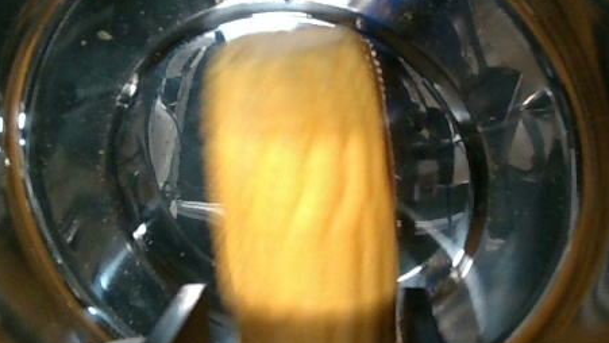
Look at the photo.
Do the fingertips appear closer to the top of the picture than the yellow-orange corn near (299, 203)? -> No.
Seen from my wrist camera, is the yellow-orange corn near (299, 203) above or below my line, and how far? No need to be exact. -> About 4 cm up.
